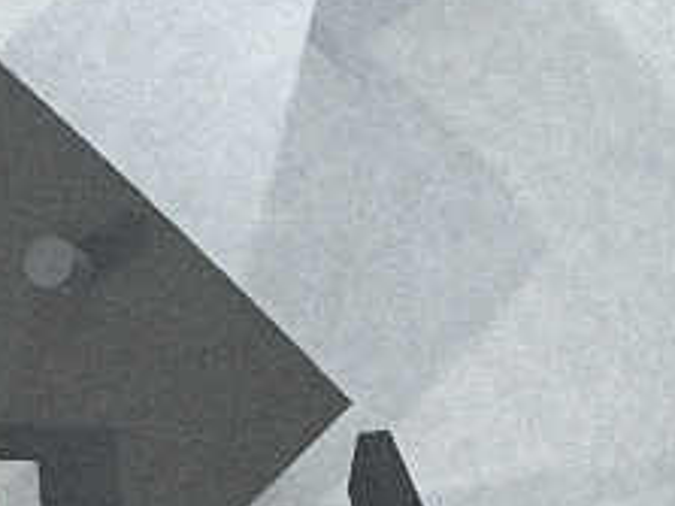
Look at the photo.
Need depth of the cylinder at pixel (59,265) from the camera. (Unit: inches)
Depth: 13.0 in.
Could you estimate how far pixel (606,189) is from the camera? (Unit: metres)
Depth: 1.411 m.
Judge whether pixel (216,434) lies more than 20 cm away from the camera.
Yes
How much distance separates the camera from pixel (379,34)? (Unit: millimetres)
Its depth is about 1344 mm.
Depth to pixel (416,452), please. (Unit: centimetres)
Depth: 120.9 cm.
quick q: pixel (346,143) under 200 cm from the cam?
Yes
